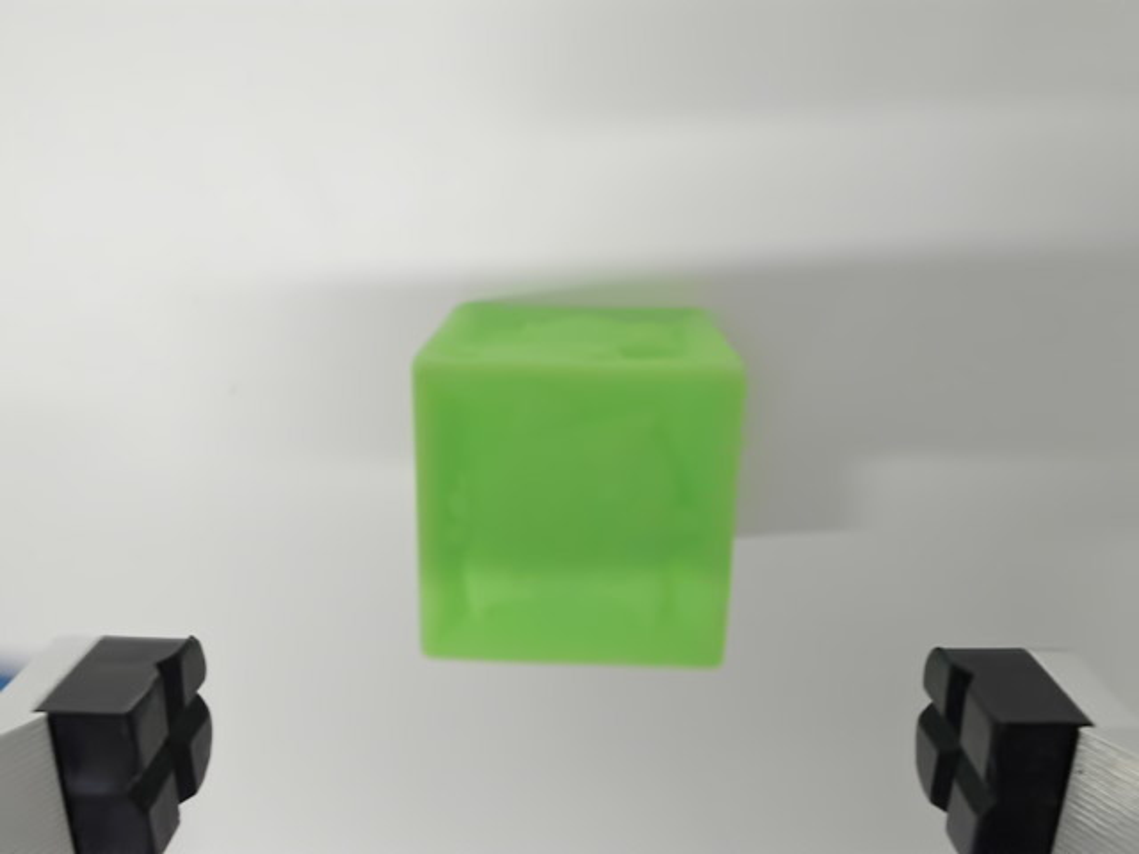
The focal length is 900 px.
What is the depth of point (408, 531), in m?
0.202
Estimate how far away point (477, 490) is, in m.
0.153
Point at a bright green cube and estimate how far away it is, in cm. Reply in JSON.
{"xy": [579, 431], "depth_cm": 14.9}
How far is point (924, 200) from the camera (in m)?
0.181
